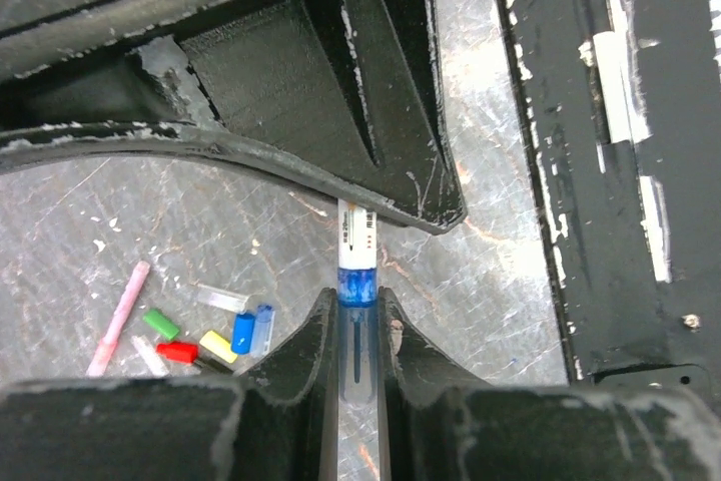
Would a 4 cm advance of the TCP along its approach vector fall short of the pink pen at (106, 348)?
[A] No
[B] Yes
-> B
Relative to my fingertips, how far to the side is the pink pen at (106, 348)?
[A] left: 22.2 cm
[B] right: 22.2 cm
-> A
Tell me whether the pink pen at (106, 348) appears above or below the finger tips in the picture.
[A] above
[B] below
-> B
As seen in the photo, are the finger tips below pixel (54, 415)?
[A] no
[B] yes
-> A
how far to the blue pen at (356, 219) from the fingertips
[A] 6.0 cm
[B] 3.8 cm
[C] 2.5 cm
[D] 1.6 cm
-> B
